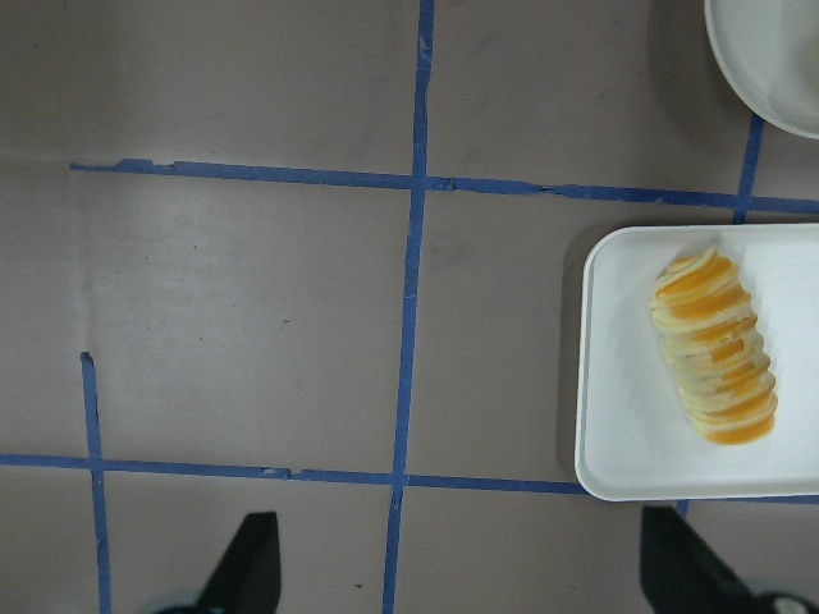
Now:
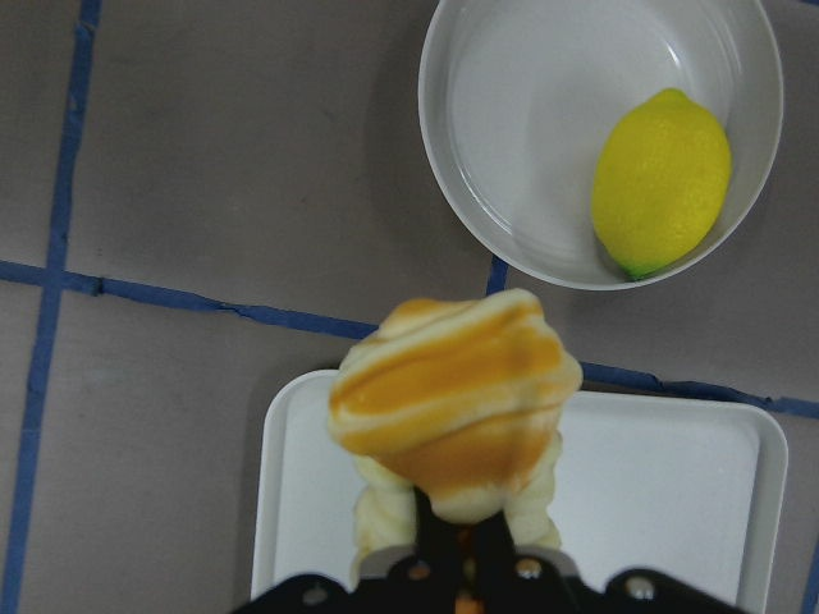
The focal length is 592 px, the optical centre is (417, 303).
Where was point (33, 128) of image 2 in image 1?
[395, 67]
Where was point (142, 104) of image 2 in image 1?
[474, 36]
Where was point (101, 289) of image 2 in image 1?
[454, 186]
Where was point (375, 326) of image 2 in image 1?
[659, 192]
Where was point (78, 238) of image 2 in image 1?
[434, 149]
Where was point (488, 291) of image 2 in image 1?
[747, 150]
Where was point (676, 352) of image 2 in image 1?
out of view
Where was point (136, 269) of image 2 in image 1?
[477, 167]
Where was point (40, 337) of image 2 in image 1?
[412, 227]
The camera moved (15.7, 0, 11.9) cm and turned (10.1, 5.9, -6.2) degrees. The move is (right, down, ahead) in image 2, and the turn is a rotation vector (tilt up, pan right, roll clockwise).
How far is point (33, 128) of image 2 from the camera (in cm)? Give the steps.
In image 1: (395, 67)
Lens distortion: small
With the camera's turn undone = (395, 67) rotated by (-10.1, -5.9, 6.2) degrees = (355, 176)
Shift in x = 355 - 33 = 322 px
Pixels from centre = 355 - 417 = -62 px
Depth = (focal length · move right - pixels from centre · move ahead) / shift = (592 · 15.7 - (-62) · 11.9) / 322 = (9294.4 - (-737.8)) / 322 = 10032.2 / 322 = 31.2 cm
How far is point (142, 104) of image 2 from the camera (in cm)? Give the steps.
In image 1: (474, 36)
Lens distortion: small
With the camera's turn undone = (474, 36) rotated by (-10.1, -5.9, 6.2) degrees = (432, 158)
Shift in x = 432 - 142 = 290 px
Pixels from centre = 432 - 417 = 15 px
Depth = (focal length · move right - pixels from centre · move ahead) / shift = (592 · 15.7 - 15 · 11.9) / 290 = (9294.4 - 178.5) / 290 = 9115.9 / 290 = 31.4 cm
